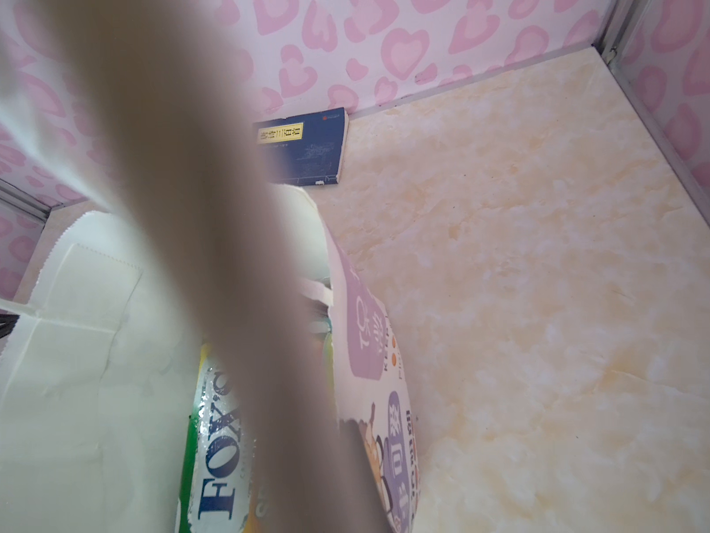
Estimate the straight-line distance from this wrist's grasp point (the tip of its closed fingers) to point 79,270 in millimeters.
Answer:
173

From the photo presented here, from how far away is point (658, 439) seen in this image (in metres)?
0.27

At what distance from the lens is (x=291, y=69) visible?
1.572 feet

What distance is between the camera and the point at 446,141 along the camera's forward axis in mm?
455

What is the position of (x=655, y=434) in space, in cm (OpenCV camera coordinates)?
(26.1, 13.7, 27.6)

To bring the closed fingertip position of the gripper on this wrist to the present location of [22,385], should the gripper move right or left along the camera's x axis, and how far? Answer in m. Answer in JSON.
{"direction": "left", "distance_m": 0.163}

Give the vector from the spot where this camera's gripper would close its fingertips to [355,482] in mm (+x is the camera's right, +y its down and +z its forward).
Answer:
(7, -3, -23)

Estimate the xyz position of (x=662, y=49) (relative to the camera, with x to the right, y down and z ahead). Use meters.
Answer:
(0.401, -0.267, 0.418)

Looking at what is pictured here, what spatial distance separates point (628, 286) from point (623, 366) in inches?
3.10

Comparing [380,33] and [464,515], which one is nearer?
[464,515]

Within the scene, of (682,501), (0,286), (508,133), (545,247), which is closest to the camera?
(682,501)

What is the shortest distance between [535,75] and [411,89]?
0.18m

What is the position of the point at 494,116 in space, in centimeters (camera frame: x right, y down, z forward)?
(20.2, -20.5, 45.1)

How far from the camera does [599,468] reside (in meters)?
0.27

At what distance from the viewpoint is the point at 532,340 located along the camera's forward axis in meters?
0.33

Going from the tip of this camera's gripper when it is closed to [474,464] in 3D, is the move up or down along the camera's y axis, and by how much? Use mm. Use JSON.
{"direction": "down", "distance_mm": 128}

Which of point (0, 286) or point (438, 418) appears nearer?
point (438, 418)

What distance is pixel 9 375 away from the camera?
0.14 meters

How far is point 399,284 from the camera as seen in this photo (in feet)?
1.26

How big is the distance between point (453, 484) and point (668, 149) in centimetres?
48.8

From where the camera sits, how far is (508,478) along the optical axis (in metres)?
0.28

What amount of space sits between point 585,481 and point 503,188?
30.1cm

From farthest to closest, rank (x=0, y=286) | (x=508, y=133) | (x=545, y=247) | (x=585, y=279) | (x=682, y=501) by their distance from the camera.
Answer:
(x=0, y=286)
(x=508, y=133)
(x=545, y=247)
(x=585, y=279)
(x=682, y=501)

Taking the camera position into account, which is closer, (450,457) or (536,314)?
(450,457)

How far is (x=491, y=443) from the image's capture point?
0.979 feet

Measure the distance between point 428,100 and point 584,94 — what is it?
207 mm

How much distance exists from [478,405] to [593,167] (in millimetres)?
305
